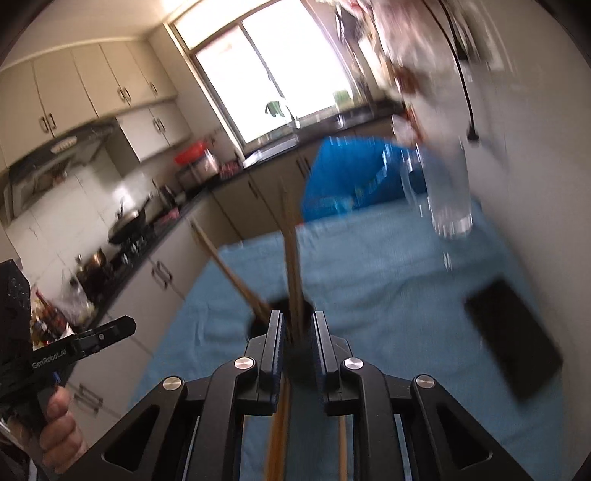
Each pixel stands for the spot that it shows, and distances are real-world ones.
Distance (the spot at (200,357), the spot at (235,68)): 216.9 centimeters
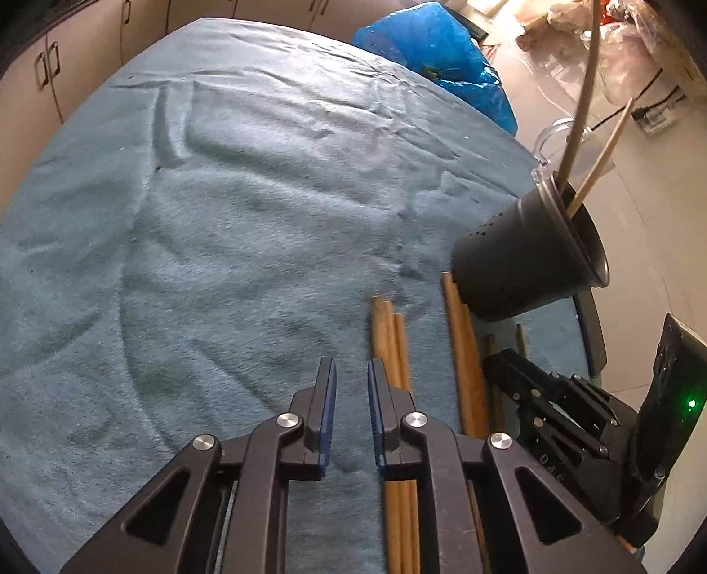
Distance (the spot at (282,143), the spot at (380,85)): 18.8 centimeters
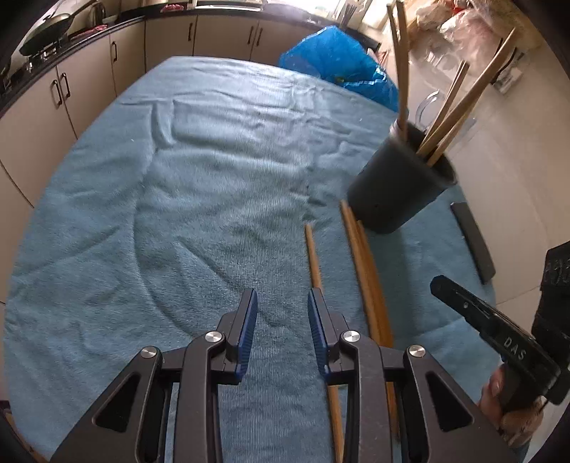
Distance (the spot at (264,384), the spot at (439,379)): 12.0 centimeters
